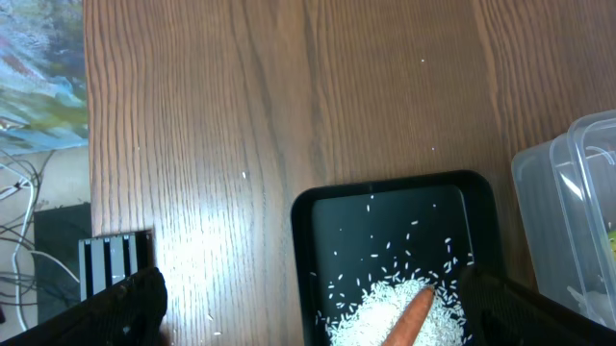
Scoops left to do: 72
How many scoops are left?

There are 72 scoops left.

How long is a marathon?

About 42.2 kilometres.

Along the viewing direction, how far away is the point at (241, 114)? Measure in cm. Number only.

34.2

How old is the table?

Can't tell from the photo.

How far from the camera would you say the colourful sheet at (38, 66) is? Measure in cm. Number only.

65.4

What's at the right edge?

It's a clear plastic container.

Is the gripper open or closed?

The gripper is open.

